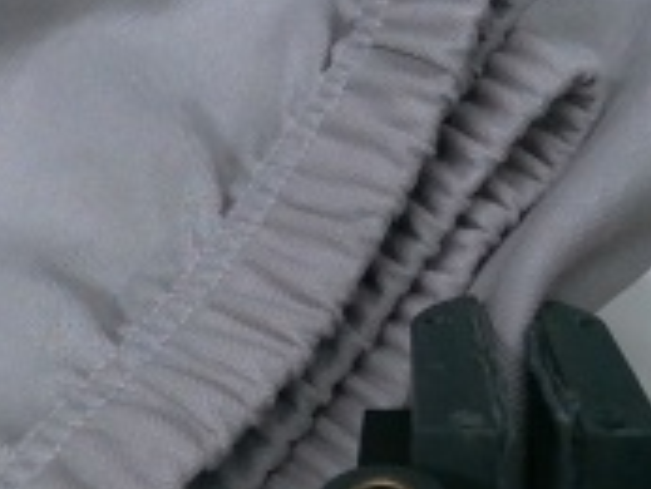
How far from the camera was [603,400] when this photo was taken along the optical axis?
0.078 meters

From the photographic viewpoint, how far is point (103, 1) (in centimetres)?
17.2

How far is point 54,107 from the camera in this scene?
165mm

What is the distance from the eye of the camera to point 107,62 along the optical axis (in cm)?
16.6

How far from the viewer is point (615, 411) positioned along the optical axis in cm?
7.5

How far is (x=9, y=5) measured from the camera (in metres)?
0.171

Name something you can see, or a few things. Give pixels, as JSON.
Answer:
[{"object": "elastic band", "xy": [385, 216]}]

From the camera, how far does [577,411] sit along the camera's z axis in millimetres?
77

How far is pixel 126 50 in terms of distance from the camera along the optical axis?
0.544 ft
